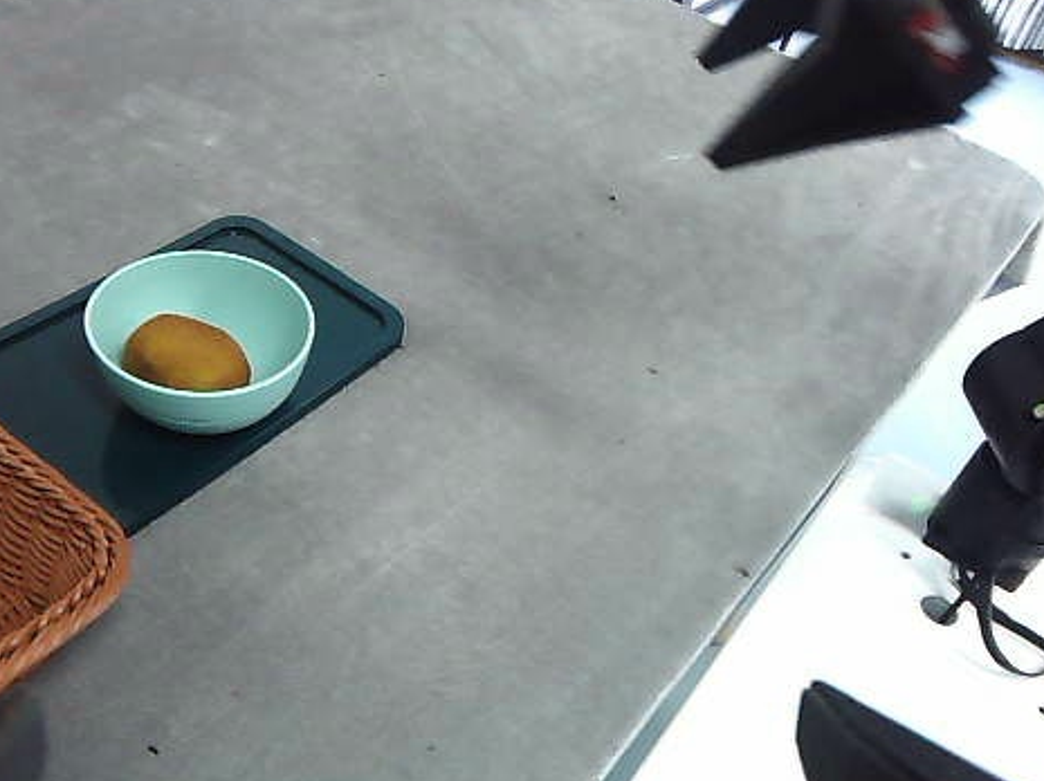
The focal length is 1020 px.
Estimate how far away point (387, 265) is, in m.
0.700
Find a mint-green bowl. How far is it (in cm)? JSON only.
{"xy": [263, 301], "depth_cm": 59.6}
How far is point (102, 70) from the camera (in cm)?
81.5
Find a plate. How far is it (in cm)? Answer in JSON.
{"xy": [340, 324], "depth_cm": 64.9}
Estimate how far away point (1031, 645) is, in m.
0.545
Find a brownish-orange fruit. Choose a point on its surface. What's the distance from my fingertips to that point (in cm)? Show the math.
Where the fingertips would meet: at (433, 714), depth ≈ 12.3 cm
Brownish-orange fruit: at (189, 353), depth ≈ 54.3 cm
Ahead = object depth - fingertip depth = 54.3 - 12.3 = 42.0 cm
Right of the fingertips ≈ -12.7 cm
Down from the fingertips ≈ -9.2 cm
Straight-line distance = √(ahead² + right² + down²) = √(42.0² + (-12.7)² + (-9.2)²) = 44.8 cm
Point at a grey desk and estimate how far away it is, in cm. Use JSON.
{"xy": [477, 562], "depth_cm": 53.7}
